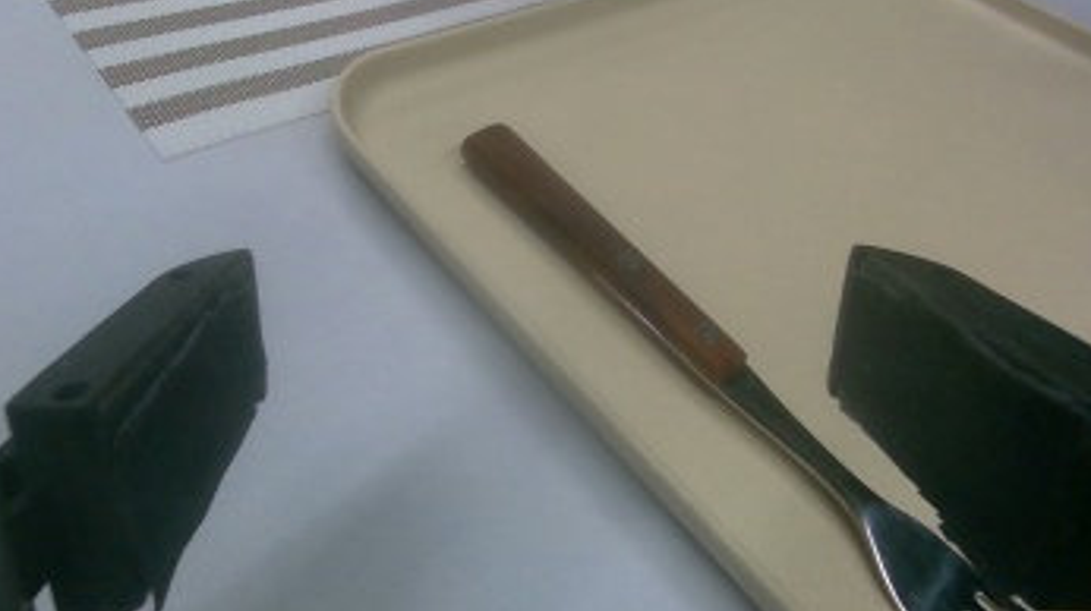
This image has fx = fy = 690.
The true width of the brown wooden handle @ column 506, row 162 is 1.4 cm.
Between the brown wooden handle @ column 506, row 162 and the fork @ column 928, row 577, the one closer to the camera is the fork.
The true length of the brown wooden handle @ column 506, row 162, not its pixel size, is 10.0 cm.
